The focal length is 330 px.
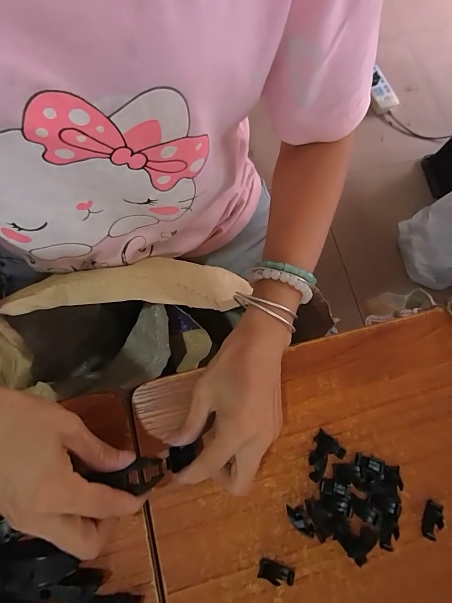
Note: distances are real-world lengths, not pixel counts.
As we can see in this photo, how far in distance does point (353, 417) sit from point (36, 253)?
0.30 meters

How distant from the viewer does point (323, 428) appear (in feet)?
0.93

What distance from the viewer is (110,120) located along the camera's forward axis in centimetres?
16.1

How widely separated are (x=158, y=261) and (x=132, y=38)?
220mm

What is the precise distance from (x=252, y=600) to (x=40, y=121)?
346 millimetres

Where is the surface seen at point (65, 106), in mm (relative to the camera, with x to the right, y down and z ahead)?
(-75, -91, 150)

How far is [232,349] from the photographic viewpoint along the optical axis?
0.789ft

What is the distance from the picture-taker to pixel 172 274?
0.33m

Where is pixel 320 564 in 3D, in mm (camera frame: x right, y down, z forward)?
(74, 206, 259)

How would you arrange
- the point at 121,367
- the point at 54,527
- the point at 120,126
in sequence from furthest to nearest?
the point at 121,367, the point at 54,527, the point at 120,126

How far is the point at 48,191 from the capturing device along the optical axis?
0.21m

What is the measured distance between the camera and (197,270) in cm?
34.3

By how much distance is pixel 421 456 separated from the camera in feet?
0.93

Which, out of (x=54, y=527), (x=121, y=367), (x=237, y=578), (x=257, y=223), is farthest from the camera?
(x=257, y=223)

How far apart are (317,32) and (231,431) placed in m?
0.25

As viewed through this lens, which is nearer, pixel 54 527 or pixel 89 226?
pixel 54 527

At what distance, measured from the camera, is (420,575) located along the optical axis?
0.852 ft

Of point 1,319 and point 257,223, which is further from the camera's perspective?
point 257,223

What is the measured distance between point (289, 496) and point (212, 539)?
2.72 inches

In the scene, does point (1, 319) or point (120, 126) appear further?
point (1, 319)

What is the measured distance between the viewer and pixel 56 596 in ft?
0.77

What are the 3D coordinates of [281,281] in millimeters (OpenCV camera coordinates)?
(44, -16, 259)

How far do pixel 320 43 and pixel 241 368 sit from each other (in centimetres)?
21.3
